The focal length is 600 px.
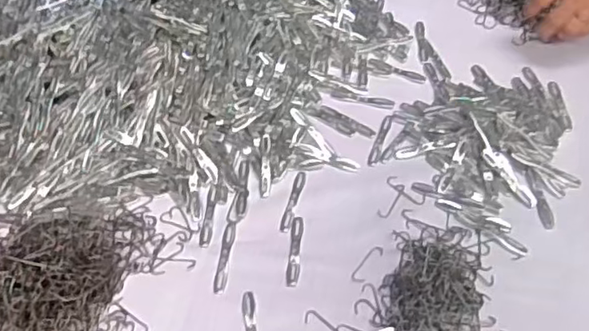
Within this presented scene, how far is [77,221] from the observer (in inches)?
22.51

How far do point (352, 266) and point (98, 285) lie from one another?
219 millimetres

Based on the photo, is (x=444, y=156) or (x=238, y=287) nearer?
(x=238, y=287)

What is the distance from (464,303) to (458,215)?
0.297 ft

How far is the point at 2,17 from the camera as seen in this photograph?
721 mm

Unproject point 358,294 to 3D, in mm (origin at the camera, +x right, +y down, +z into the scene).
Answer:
(55, 111, 513)

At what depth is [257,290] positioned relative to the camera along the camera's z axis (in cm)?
51.9

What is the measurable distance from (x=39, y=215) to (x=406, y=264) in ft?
1.14

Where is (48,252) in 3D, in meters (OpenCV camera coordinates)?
(-0.200, 0.071, 0.487)

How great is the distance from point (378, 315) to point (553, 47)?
15.21 inches

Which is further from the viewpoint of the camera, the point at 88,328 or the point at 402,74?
the point at 402,74

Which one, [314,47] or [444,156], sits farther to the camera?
[314,47]

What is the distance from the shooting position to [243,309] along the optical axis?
1.670ft

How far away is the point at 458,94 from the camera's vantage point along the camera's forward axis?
639 millimetres

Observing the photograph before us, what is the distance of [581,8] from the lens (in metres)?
0.61

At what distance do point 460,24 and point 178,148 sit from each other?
369 millimetres

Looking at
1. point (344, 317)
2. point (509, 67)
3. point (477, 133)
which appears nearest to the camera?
point (344, 317)

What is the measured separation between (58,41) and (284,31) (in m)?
0.25

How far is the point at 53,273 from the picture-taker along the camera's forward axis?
1.585 ft

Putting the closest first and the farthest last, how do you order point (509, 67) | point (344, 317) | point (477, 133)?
point (344, 317) < point (477, 133) < point (509, 67)

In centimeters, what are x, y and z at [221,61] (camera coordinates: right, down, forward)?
(-7.8, -11.0, 63.7)

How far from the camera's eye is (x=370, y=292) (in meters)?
0.51

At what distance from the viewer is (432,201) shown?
566 millimetres
